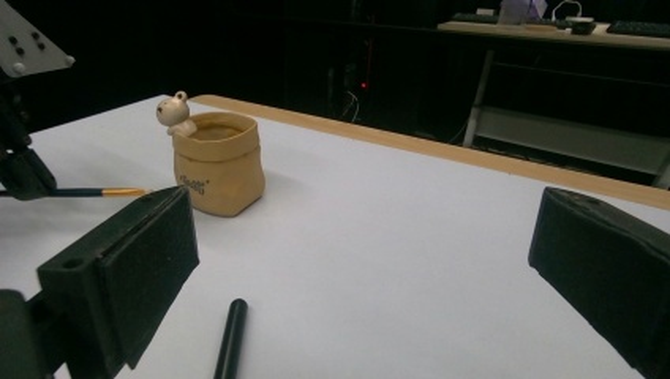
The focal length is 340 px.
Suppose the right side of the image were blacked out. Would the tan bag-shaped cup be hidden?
No
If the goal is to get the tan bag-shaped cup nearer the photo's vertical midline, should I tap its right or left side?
Left
